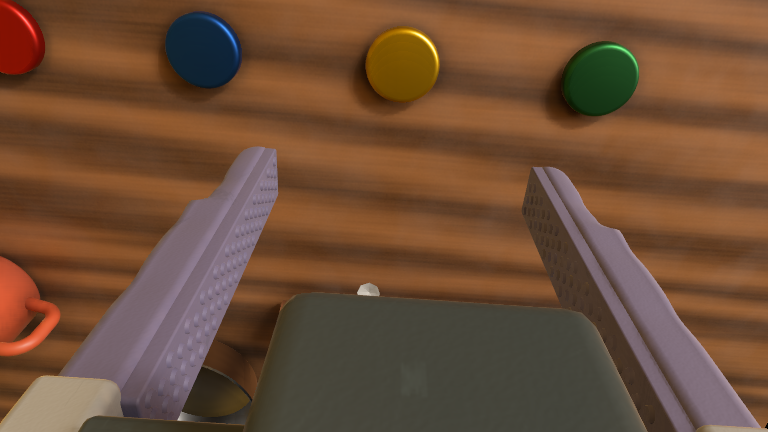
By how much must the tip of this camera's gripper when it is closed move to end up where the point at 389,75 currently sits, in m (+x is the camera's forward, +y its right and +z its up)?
(0.192, -0.002, 0.087)

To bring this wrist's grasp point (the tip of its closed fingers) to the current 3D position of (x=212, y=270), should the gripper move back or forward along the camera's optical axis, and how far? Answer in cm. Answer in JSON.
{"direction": "back", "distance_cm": 6.0}

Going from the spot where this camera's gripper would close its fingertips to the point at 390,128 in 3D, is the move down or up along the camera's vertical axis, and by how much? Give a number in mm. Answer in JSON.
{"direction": "up", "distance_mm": 55}

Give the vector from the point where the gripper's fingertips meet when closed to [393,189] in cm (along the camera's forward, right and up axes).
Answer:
(24.7, 0.2, 1.0)

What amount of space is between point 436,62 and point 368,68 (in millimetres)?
47

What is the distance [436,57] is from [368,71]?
4.8cm

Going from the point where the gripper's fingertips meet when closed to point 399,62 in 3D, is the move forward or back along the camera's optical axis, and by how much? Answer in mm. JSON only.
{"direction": "forward", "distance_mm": 187}

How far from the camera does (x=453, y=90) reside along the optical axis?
1.227ft

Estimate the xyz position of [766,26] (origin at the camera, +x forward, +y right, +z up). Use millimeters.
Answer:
(347, 258, 128)

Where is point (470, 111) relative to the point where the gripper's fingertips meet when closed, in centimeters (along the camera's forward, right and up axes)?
(21.3, 5.8, 6.6)

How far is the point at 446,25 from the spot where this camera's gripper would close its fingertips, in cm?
22.2

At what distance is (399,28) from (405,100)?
1.94 inches

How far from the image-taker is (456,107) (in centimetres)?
38.0

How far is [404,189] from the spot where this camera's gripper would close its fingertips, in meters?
0.247

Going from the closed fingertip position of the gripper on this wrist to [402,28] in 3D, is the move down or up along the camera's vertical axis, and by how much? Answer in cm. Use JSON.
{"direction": "up", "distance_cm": 11.5}

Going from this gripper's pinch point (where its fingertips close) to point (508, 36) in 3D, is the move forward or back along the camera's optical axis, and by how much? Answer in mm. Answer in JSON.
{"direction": "forward", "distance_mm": 186}

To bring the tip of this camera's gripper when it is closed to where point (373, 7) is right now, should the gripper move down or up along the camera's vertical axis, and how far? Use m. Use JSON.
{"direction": "up", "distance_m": 0.129}

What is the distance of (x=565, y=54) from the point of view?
0.359 meters

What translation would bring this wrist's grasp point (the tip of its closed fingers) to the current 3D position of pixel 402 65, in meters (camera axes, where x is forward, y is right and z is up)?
(0.188, 0.007, 0.093)

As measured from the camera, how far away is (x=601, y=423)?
3.9 centimetres
